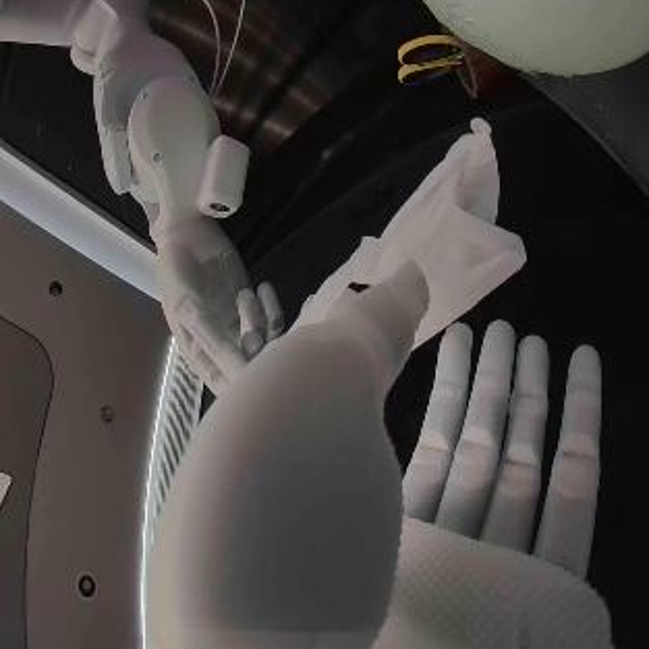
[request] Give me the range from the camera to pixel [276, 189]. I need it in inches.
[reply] 42.6 in
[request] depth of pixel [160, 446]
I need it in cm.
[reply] 108.2 cm
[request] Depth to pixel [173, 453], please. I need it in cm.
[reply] 110.3 cm
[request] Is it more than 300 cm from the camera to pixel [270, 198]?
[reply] No
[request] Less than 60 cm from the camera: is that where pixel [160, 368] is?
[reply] No
